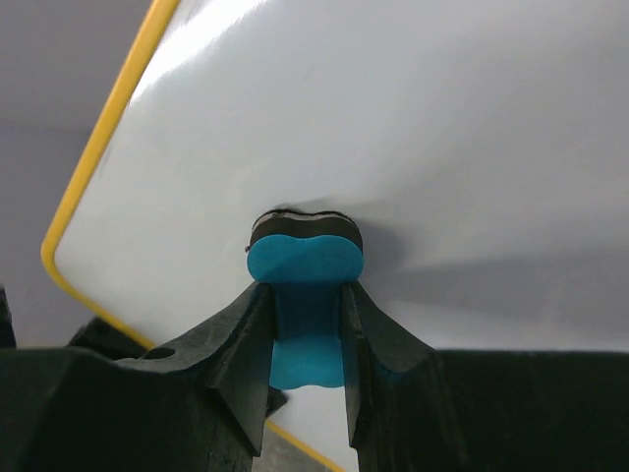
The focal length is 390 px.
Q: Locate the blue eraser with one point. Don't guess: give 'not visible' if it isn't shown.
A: column 305, row 261
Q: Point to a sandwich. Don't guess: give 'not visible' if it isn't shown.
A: not visible
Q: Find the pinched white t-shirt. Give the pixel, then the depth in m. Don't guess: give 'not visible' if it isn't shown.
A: not visible
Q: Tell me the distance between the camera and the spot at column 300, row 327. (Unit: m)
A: Somewhere near 0.135 m.
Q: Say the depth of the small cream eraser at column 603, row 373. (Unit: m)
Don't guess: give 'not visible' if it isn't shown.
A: not visible
